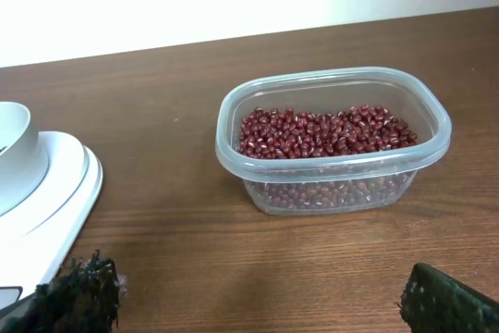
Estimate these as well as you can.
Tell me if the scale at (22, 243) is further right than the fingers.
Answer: No.
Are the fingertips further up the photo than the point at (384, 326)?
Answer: Yes.
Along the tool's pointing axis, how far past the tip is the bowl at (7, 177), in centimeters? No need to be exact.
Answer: 12 centimeters.
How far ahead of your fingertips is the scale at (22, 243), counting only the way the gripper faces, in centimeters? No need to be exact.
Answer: 11 centimeters.
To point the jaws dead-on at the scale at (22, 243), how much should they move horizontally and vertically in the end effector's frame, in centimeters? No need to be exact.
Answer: 19 centimeters left, then 8 centimeters down.
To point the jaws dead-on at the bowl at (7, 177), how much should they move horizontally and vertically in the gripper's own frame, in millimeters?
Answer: 187 millimeters left, then 26 millimeters down.
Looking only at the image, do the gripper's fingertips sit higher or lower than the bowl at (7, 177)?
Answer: Lower.
